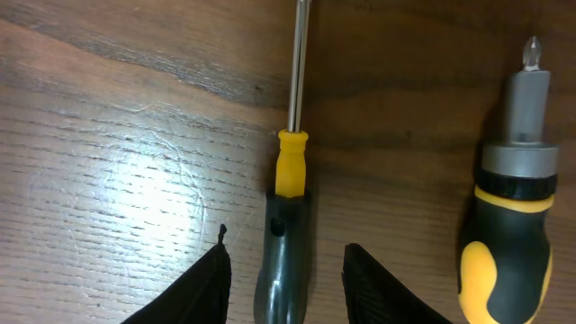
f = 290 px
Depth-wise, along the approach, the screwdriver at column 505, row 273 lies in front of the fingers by 0.4 in.
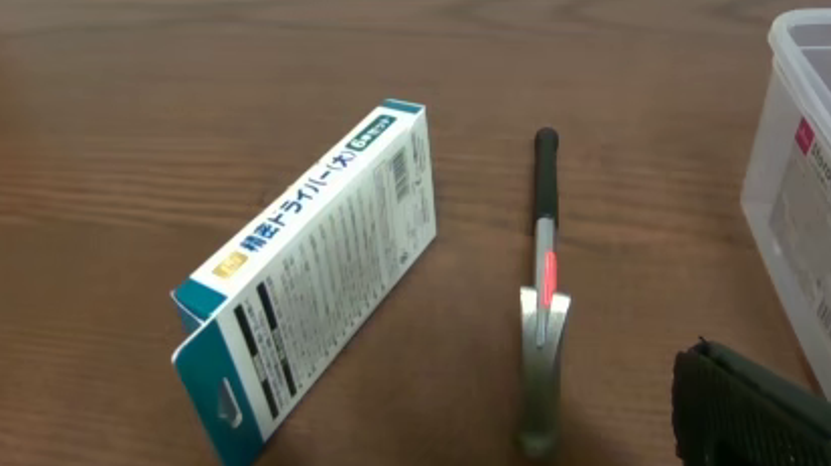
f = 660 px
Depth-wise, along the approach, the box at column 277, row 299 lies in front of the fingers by 4.4 in.
